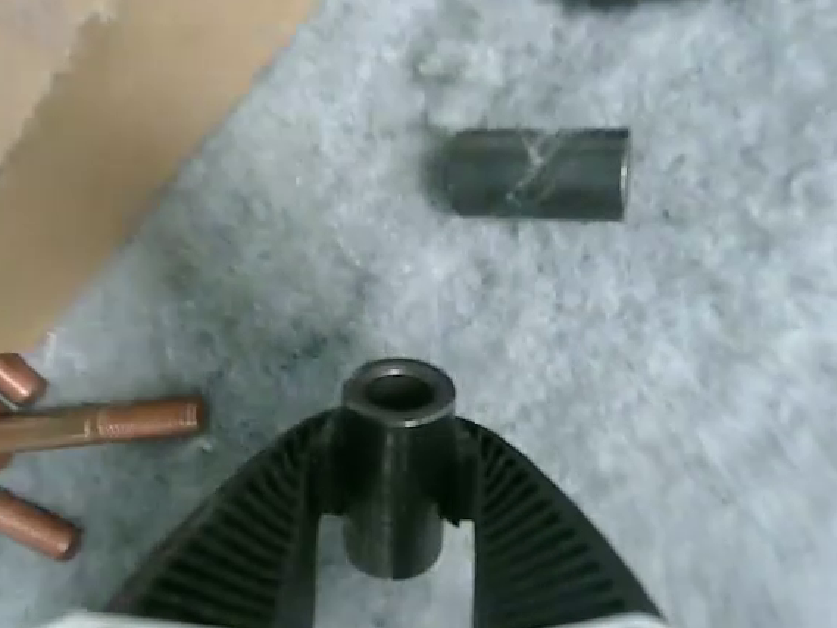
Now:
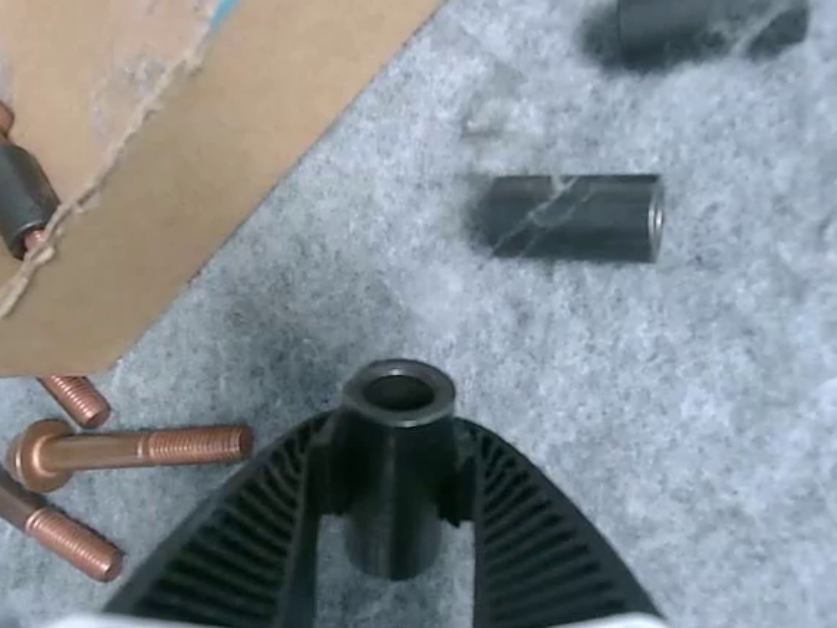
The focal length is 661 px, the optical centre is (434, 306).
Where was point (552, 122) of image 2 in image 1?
[511, 66]
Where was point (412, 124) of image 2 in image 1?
[357, 65]
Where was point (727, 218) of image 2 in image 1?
[694, 170]
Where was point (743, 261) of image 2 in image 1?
[710, 215]
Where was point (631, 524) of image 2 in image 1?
[603, 479]
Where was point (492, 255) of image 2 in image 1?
[452, 212]
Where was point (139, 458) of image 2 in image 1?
[86, 436]
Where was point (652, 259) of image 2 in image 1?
[621, 217]
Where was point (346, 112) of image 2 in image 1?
[282, 52]
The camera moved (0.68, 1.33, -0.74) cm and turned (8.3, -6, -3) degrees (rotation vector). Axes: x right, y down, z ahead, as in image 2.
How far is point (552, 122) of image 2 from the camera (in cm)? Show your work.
Same point in image 1: (511, 66)
Lens distortion: small
Without the rotation = (511, 66) rotated by (-8.3, 6, 3) degrees = (588, 172)
Shift in y = 172 - 122 = 50 px
Pixels from centre = 172 - 306 = -134 px
Depth = (focal length * move down - pixels from centre * move ahead) / shift = (661 * 1.33 - (-134) * (-0.74)) / 50 = (879.13 - 99.16) / 50 = 779.97 / 50 = 15.6 cm
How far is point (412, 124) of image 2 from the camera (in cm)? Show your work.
Same point in image 1: (357, 65)
Lens distortion: small
Without the rotation = (357, 65) rotated by (-8.3, 6, 3) degrees = (438, 168)
Shift in y = 168 - 124 = 44 px
Pixels from centre = 168 - 306 = -138 px
Depth = (focal length * move down - pixels from centre * move ahead) / shift = (661 * 1.33 - (-138) * (-0.74)) / 44 = (879.13 - 102.12) / 44 = 777.01 / 44 = 17.7 cm
